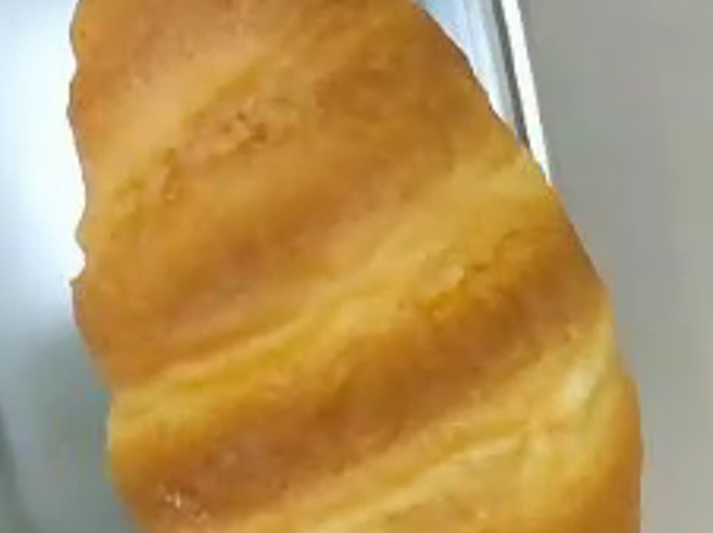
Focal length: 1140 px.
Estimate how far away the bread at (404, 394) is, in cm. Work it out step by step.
Real size: about 4.9 cm
Edge pixels: (112, 460), (617, 347)
Size in the image = sqrt((617 - 112)^2 + (460 - 347)^2) = 517 px
Depth = focal length * real size / size in the image = 1140 * 4.9 / 517 = 10.8 cm
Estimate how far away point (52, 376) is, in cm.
20.9
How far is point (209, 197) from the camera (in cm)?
10.1
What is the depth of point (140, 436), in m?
0.105
